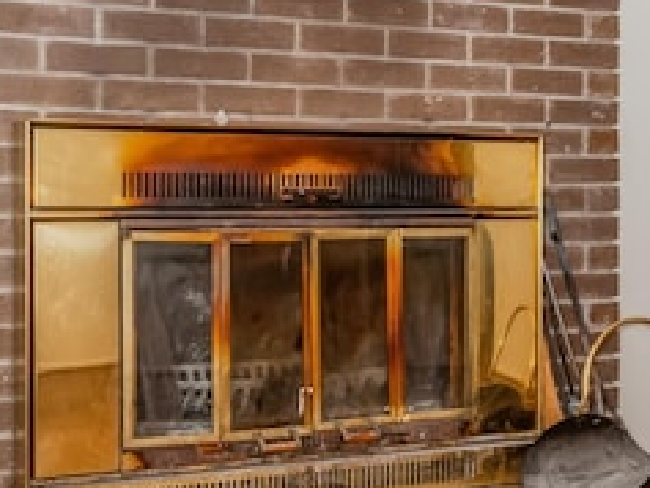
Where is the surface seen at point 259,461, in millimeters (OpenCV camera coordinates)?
(-133, 436, 2297)

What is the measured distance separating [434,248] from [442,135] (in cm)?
24

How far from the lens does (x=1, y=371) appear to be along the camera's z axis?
7.13 ft

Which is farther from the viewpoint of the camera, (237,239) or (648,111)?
(648,111)

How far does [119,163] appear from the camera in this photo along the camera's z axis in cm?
220

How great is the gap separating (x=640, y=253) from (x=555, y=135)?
1.32 feet

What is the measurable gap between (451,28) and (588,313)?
0.77m

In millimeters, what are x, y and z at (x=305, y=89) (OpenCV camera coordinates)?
(-43, -329, 2479)

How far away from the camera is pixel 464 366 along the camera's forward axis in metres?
2.55

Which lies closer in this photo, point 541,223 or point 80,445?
point 80,445

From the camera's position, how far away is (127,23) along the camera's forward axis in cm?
230

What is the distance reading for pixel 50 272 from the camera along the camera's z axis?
2139 millimetres

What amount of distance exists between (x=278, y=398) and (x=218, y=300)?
24cm

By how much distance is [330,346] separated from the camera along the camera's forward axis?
2403 millimetres

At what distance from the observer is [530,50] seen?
2773mm

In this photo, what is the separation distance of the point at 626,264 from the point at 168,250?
125 cm

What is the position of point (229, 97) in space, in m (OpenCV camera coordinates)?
(-0.20, -0.30, 2.39)

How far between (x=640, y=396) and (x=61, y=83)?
1632 millimetres

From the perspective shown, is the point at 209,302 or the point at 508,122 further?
the point at 508,122

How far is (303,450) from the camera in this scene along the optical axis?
7.72ft

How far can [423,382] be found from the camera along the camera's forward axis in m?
2.51
